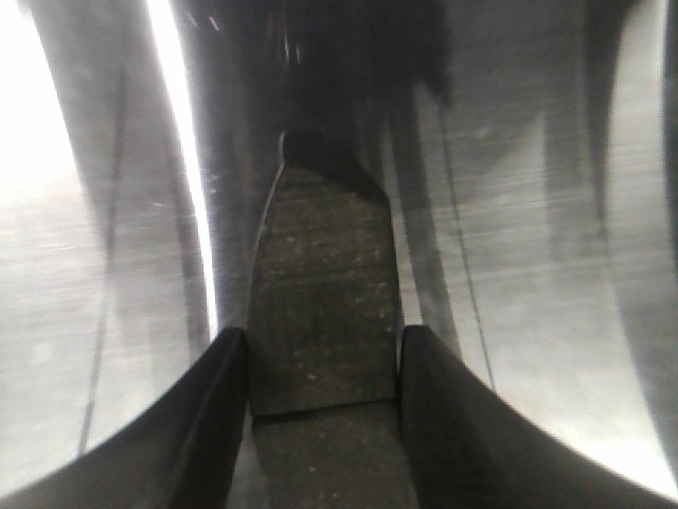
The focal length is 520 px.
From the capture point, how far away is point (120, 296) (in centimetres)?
17.1

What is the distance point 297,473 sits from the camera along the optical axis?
0.107 m

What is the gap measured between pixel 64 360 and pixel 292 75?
0.118 m

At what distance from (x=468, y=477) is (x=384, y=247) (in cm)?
4.8

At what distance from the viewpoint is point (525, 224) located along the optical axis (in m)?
0.170

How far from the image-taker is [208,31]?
0.152 meters

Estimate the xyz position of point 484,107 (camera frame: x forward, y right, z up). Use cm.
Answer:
(16.3, 4.9, 3.8)

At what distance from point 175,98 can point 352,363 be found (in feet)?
0.319

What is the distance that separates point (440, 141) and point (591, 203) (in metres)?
0.053

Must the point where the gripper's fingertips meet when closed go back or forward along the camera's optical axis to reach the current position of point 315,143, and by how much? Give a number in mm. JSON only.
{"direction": "forward", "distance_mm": 38}

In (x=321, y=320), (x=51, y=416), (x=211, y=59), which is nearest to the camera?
(x=321, y=320)

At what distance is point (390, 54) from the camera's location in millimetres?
157

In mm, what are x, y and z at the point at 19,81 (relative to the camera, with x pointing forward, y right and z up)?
(154, -90, 44)

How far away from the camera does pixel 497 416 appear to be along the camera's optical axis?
8.2 centimetres

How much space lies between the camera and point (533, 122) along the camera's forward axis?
164mm

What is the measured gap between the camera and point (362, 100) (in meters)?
0.159

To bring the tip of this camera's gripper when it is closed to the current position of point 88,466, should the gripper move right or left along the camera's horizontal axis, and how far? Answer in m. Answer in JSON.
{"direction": "left", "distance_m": 0.031}

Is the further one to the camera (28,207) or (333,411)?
(28,207)

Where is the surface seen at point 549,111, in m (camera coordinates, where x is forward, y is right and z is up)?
(0.164, 0.069, 0.037)

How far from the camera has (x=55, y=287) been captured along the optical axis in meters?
0.169

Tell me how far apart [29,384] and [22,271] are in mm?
38

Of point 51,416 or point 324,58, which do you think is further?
point 51,416

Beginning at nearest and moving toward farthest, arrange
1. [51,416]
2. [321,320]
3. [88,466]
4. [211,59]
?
[88,466] < [321,320] < [211,59] < [51,416]

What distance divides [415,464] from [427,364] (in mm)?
23

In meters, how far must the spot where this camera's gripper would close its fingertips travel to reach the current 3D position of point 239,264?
0.057

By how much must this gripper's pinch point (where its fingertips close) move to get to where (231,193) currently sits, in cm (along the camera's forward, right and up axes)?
(4.3, -3.0, 4.2)
